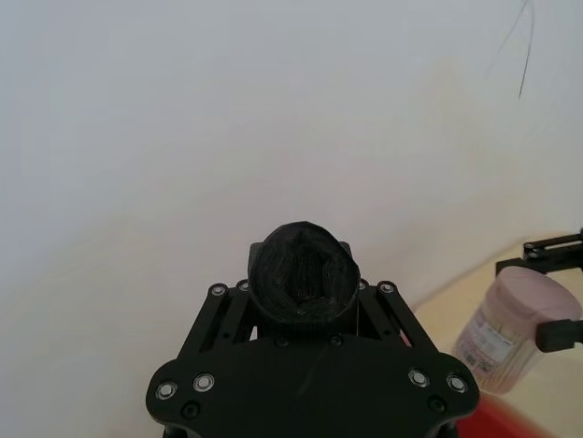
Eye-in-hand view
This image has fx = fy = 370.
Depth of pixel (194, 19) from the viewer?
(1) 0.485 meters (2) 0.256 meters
2

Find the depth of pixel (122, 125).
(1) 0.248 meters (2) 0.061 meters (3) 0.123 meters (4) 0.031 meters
1

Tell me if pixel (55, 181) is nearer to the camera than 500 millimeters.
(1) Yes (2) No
1

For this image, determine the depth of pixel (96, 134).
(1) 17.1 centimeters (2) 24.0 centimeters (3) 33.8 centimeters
2

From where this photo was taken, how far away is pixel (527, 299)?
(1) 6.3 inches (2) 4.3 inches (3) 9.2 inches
3

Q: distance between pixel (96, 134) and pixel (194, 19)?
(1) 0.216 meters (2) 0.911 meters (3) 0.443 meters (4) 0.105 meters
4

